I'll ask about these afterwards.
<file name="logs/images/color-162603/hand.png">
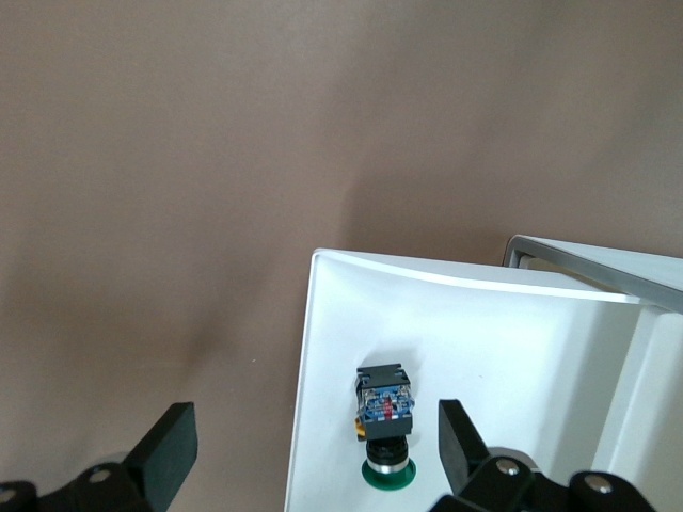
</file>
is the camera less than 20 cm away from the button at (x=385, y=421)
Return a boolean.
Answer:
False
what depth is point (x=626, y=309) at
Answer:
25.5 cm.
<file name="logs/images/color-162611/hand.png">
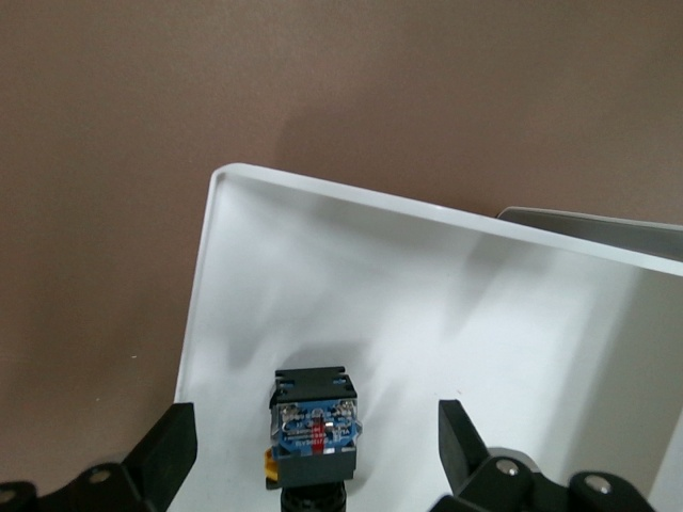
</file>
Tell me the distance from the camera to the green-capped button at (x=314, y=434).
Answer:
16.7 cm.
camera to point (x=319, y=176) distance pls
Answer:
25.3 cm.
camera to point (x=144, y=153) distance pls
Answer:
23.1 cm.
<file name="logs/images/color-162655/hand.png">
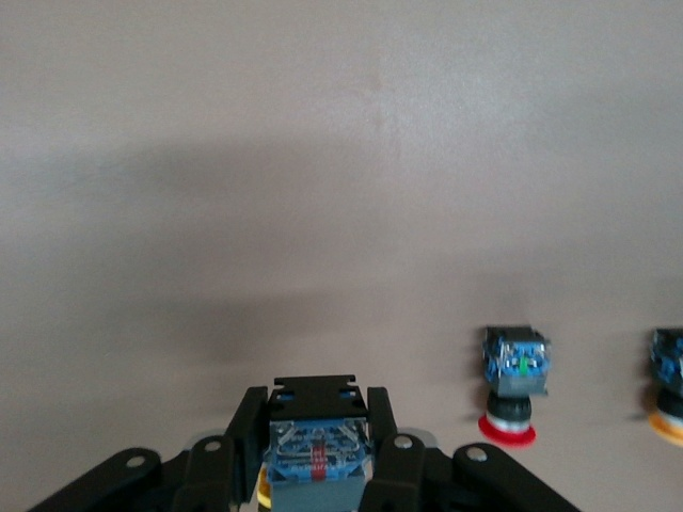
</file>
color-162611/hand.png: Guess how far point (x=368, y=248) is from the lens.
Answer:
18.2 cm.
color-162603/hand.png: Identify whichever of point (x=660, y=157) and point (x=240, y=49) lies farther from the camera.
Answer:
Point (x=660, y=157).
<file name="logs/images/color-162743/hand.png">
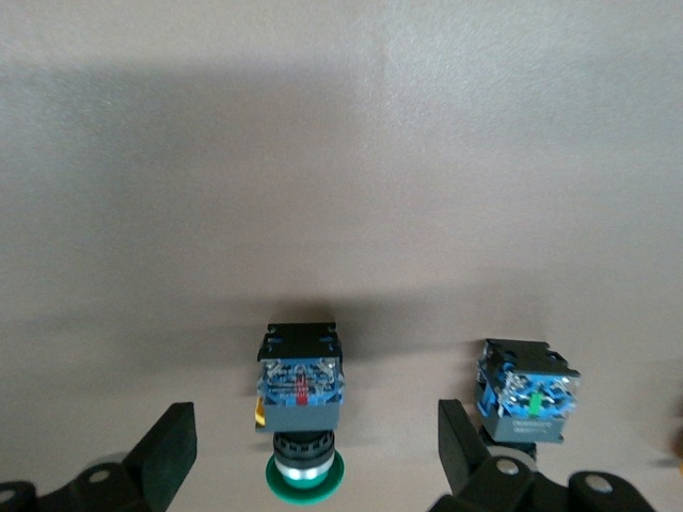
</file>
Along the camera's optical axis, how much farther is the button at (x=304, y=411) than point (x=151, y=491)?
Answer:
6.2 cm.
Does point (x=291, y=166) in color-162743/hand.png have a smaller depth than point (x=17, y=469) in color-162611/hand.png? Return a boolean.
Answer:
True
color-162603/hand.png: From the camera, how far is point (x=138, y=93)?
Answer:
30.7 cm.
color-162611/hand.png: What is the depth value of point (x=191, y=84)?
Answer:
22.8 cm.
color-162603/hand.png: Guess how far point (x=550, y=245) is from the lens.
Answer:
31.1 cm.
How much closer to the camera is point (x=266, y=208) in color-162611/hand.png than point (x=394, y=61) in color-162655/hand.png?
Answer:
7.3 cm.
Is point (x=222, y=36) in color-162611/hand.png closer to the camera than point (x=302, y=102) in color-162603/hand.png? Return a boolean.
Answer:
True
